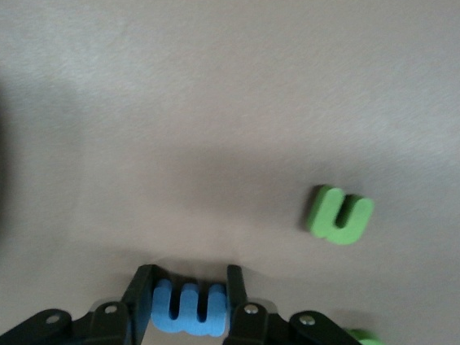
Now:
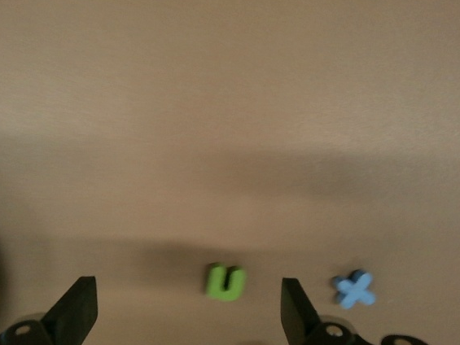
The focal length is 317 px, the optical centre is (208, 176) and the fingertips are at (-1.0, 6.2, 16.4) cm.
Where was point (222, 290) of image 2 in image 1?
[334, 227]
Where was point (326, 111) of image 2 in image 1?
out of view
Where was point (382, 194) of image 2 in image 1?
out of view
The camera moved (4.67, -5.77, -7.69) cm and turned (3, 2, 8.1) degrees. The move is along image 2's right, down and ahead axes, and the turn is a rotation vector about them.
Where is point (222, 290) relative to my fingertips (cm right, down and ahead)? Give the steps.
Same point in image 1: (334, 227)
Lens distortion: small
Without the rotation = (334, 227) rotated by (-3, -2, -8.1) degrees = (329, 226)
Shift in x = 329 - 222 = 107 px
Pixels from centre = 329 - 208 = 121 px
Depth = (focal length * move right - pixels from centre * move ahead) / shift = (317 * 4.67 - 121 * (-7.69)) / 107 = (1480.39 - (-930.49)) / 107 = 2410.88 / 107 = 22.5 cm
Right of the camera = (x - centre x) * depth / focal length = (222 - 208) * 22.5 / 317 = 1.0 cm
Down from the camera = (y - centre y) * depth / focal length = (290 - 176) * 22.5 / 317 = 8.1 cm
From the fingertips = (right, down, depth) - fingertips = (1.0, 8.1, 22.5) - (-1.0, 6.2, 16.4) = (2.0, 1.9, 6.1) cm
Would closing now pinch that exact spot? no
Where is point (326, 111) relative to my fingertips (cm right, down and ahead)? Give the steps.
Same point in image 1: out of view, so can't triangulate
Depth ≈ 21.8 cm
Right of the camera = (x - centre x) * depth / focal length = (326 - 208) * 21.8 / 317 = 8.1 cm
Down from the camera = (y - centre y) * depth / focal length = (111 - 176) * 21.8 / 317 = -4.5 cm
From the fingertips = (right, down, depth) - fingertips = (8.1, -4.5, 21.8) - (-1.0, 6.2, 16.4) = (9.1, -10.7, 5.4) cm
Would closing now pinch that exact spot? no
